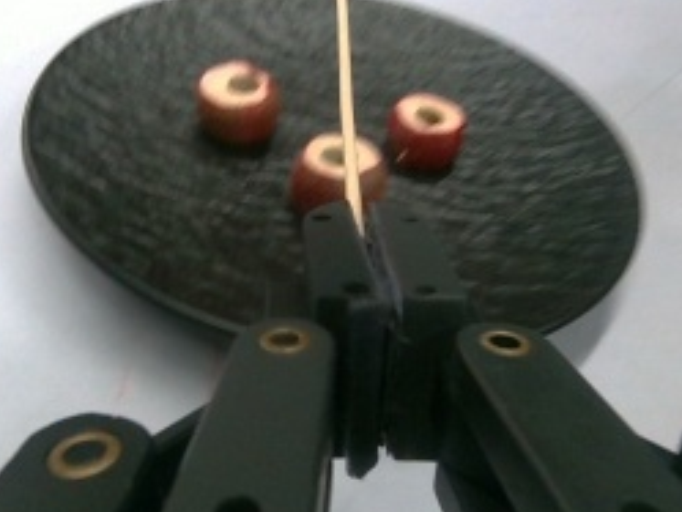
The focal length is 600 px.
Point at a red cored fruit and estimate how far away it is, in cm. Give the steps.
Pixel: (236, 94)
Edge pixels: (238, 61), (238, 143)
Span in pixels = 143 - 61 = 82 px
Physical span ≈ 2.9 cm
Distance from the camera = focal length · physical span / span in pixels = 600 · 2.9 / 82 = 21.2 cm
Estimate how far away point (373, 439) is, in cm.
9.4
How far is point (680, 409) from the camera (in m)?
0.174
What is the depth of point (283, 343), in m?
0.084
